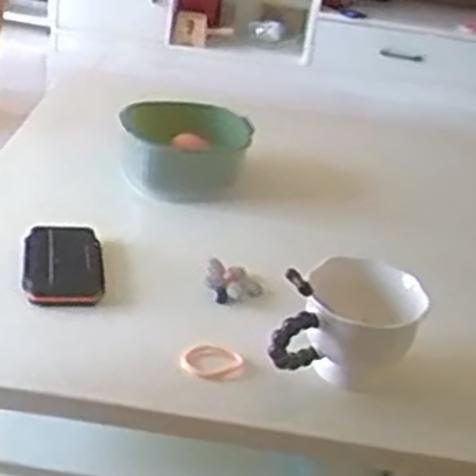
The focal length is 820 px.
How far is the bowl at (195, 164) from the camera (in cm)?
104.4
